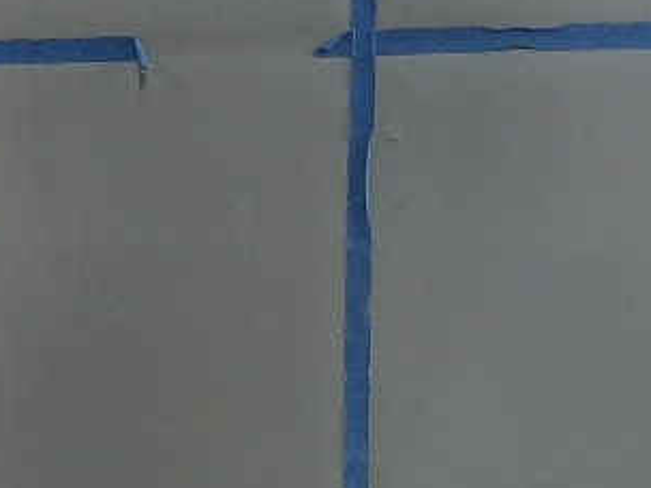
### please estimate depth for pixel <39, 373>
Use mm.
Approx. 396 mm

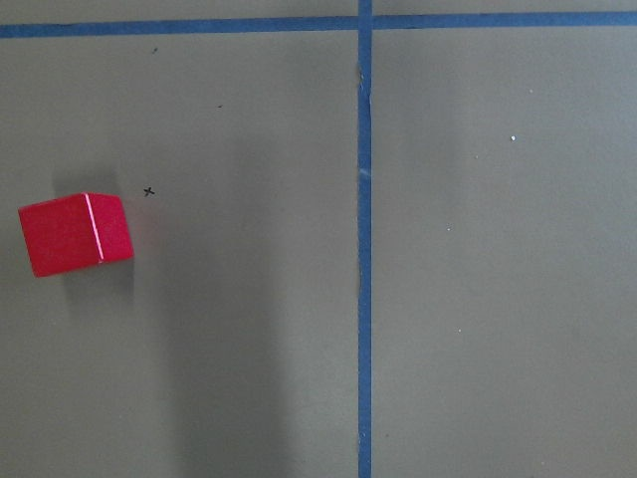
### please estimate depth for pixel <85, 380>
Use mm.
Approx. 364 mm

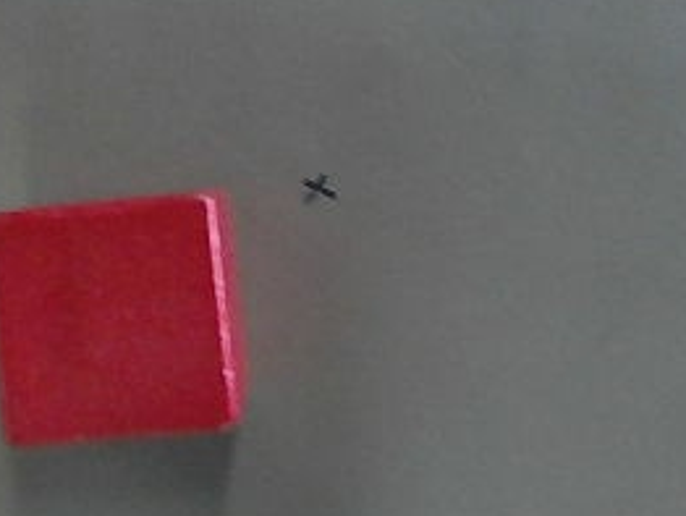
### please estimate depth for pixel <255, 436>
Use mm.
Approx. 306 mm

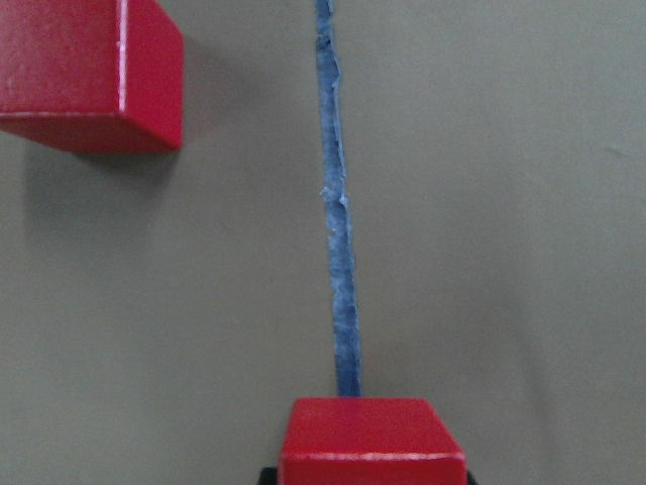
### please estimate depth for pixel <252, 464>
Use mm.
Approx. 187 mm

